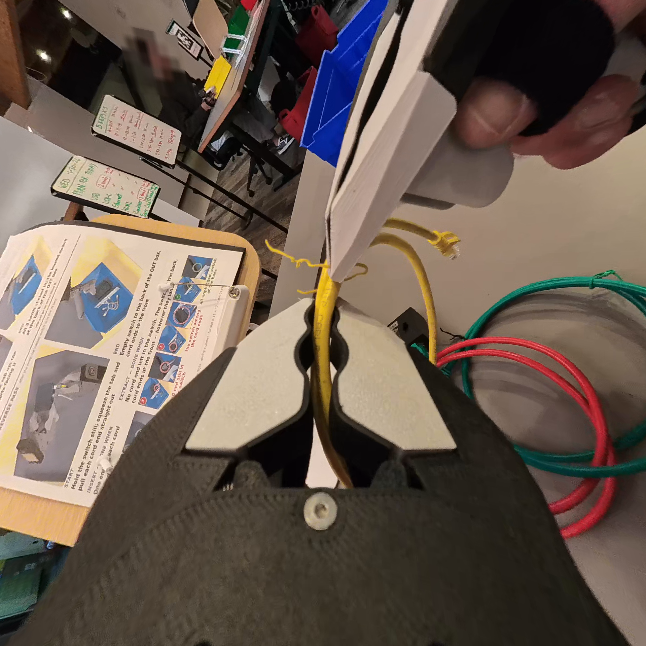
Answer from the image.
Q: Is the gap between the camera and the spot at (595,187) smaller than 3.8 inches?
A: No.
Q: Is the gap between the camera and the spot at (391,6) smaller than 10 inches?
A: Yes.
Q: Is the gap between the camera and the spot at (289,52) smaller than 70 inches?
A: No.
